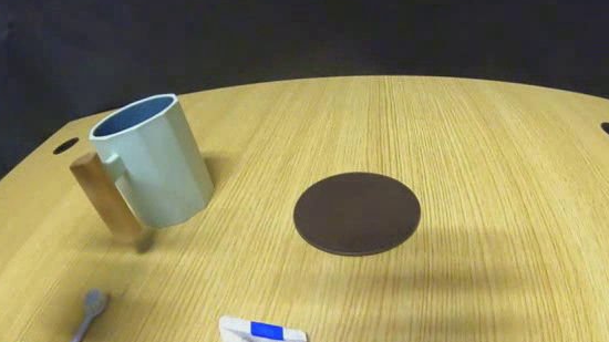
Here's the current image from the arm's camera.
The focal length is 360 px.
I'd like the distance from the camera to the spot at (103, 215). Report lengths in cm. About 21.9 cm from the camera.
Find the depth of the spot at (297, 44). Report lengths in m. It's about 0.486 m away.
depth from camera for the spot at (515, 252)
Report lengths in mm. Roughly 194 mm from the viewpoint.
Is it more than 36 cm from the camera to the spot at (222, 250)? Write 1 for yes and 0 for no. 0
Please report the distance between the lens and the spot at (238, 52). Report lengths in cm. That's 51.3 cm.
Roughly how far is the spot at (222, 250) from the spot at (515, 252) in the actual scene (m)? Roughly 0.200 m in a straight line.
